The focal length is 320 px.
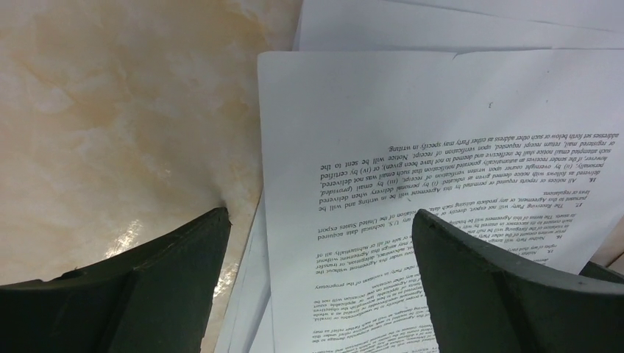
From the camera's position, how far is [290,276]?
0.588ft

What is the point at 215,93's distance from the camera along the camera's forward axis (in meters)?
0.123

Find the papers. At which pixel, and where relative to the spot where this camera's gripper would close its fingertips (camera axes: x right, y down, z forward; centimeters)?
[441,111], offset (5.7, -4.9, -0.4)

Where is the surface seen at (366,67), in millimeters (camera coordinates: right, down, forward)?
(20, -44, 129)

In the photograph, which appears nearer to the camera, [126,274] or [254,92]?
[126,274]

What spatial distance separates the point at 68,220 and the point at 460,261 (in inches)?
6.18

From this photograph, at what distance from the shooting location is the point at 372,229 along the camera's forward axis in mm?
173

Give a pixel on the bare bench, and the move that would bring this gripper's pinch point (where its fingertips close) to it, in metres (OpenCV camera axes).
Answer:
[111,111], offset (-0.077, -0.044, -0.031)

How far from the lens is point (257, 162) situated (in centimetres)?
14.1

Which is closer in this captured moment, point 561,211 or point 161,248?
point 161,248

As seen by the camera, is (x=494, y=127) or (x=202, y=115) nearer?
(x=202, y=115)

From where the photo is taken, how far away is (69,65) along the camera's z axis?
4.27 inches

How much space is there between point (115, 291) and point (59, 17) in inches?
3.63

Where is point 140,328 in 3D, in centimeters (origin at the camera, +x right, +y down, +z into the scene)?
(-4.4, 3.8, 7.8)

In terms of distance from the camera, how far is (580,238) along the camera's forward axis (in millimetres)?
215

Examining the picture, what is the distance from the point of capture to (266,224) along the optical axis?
15.8 centimetres

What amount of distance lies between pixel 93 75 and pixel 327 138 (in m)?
0.091

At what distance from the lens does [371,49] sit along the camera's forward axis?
12.6 cm

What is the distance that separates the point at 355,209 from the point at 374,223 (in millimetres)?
16
